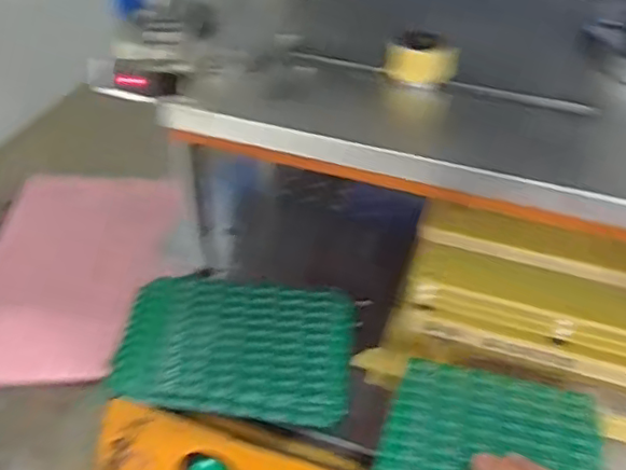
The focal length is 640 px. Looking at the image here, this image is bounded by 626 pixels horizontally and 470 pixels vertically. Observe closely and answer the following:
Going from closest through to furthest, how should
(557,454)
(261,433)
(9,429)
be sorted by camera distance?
1. (557,454)
2. (261,433)
3. (9,429)

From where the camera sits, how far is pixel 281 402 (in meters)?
0.390

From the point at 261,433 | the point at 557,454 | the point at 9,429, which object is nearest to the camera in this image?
the point at 557,454

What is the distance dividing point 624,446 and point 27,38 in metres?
0.769

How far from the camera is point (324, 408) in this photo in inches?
15.60

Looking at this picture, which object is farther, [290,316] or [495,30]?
[495,30]

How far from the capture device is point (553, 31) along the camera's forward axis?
522 mm

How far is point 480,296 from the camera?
42.2 cm

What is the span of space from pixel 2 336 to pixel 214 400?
0.947 feet

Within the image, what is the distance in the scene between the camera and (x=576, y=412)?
1.322 ft

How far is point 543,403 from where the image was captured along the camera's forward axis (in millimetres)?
409

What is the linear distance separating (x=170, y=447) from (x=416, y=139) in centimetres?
26.7

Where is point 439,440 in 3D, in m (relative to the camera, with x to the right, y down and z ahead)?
(0.077, 0.126, 0.386)

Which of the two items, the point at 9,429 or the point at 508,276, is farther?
the point at 9,429

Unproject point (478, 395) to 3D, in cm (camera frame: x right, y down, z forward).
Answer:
(10.8, 10.4, 41.1)

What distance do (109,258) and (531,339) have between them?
0.418m

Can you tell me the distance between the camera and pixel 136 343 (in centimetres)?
42.8

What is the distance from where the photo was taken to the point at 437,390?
1.350 ft

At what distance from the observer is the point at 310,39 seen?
1.764 feet

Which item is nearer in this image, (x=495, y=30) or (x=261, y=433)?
(x=261, y=433)

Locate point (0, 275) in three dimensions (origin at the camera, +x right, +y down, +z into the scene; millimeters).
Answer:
(-306, 40, 624)

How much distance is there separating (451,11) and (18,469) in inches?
19.77
